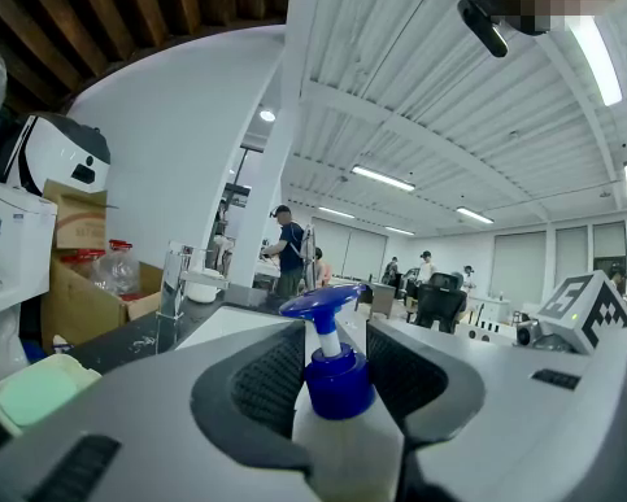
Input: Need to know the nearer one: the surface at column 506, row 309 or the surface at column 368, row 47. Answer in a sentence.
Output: Of the surface at column 506, row 309 and the surface at column 368, row 47, nearest the camera position is the surface at column 368, row 47.
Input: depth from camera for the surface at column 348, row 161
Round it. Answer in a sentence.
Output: Looking through the camera, the surface at column 348, row 161 is about 3.3 metres away.
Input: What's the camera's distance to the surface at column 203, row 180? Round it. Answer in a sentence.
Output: Measured from the camera, the surface at column 203, row 180 is 1.1 metres away.
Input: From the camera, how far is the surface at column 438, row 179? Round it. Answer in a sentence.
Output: In camera coordinates, the surface at column 438, row 179 has a depth of 3.0 metres.
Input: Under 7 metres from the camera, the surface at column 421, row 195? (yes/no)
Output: Yes.
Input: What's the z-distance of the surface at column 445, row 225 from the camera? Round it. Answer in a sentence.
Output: The camera sees the surface at column 445, row 225 at a depth of 4.4 metres.
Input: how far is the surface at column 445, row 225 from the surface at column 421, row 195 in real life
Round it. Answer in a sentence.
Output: As the crow flies, the surface at column 421, row 195 to the surface at column 445, row 225 is 1.3 metres.
